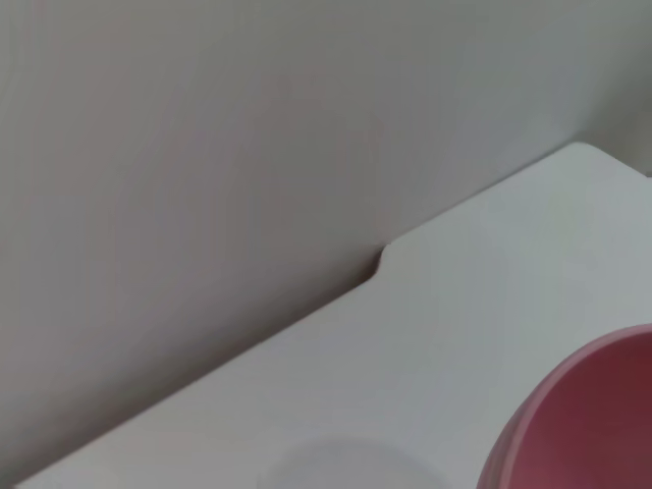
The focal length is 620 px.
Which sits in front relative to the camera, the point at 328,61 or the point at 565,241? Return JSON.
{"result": "point at 328,61"}

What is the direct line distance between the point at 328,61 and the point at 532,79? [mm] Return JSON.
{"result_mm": 286}

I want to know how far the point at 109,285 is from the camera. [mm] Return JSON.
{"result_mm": 328}

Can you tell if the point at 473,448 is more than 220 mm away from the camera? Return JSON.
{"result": true}

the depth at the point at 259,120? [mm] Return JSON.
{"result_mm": 332}

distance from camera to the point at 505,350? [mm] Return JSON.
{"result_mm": 474}

